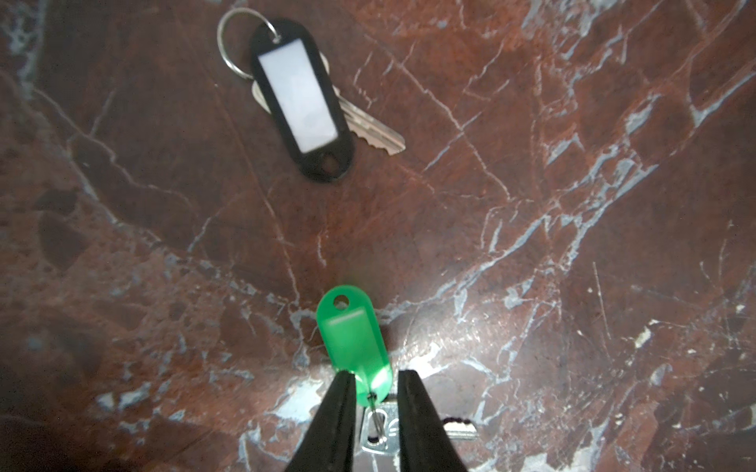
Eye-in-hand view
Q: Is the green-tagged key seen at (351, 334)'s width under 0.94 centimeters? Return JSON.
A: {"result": false}
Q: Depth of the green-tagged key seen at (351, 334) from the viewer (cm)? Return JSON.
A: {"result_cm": 10.4}
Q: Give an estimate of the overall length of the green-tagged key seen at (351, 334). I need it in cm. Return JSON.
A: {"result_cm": 5.0}
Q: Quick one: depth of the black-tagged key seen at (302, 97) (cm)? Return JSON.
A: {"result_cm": 8.7}
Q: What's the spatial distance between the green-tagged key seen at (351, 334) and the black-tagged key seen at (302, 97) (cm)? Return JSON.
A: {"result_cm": 8.2}
